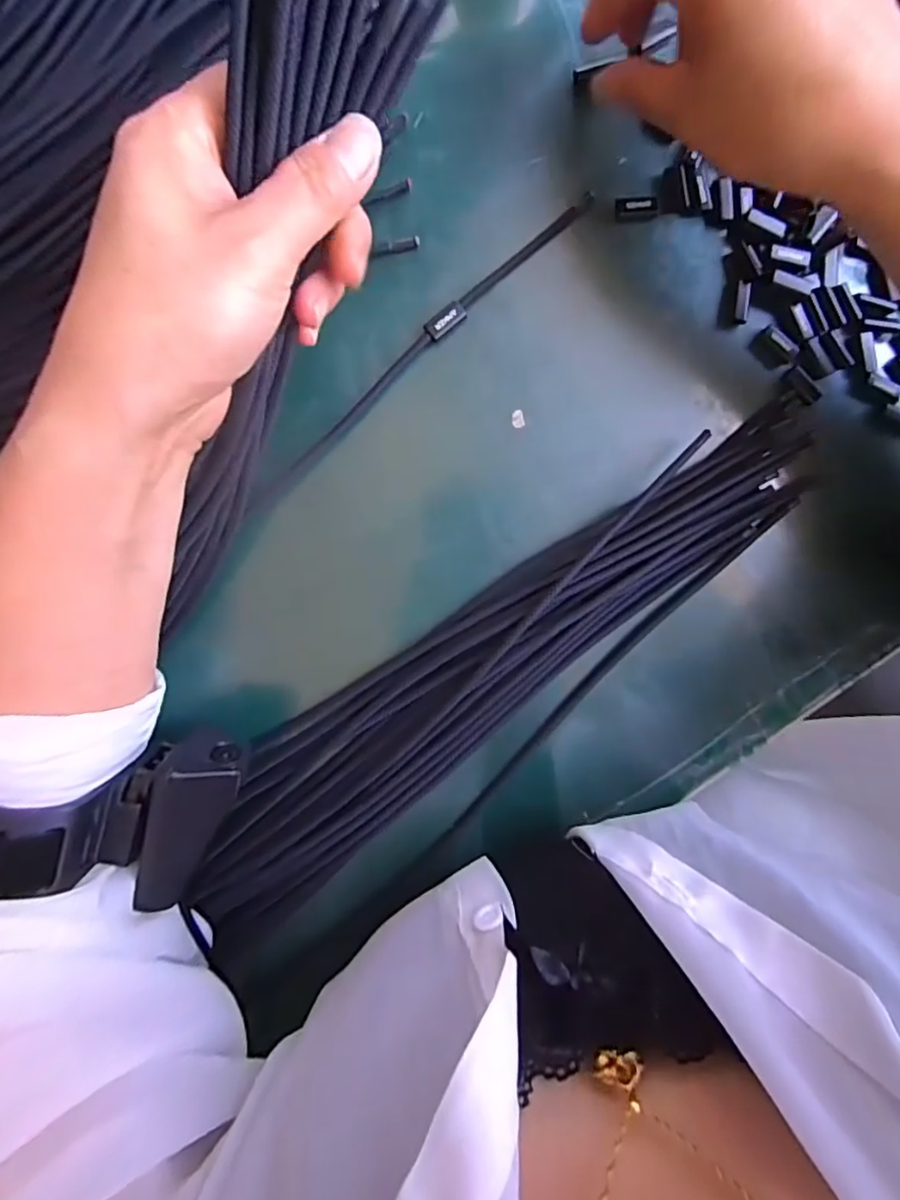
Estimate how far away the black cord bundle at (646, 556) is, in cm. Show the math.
Endpoints: (186, 898), (796, 410)
Physical size ≈ 35.9 cm
Size in the image = √((796 − 186)² + (898 − 410)²) = 781 px
Focal length ≈ 570 px
Depth = focal length × physical size / size in the image = 570 × 35.9 / 781 = 26.2 cm
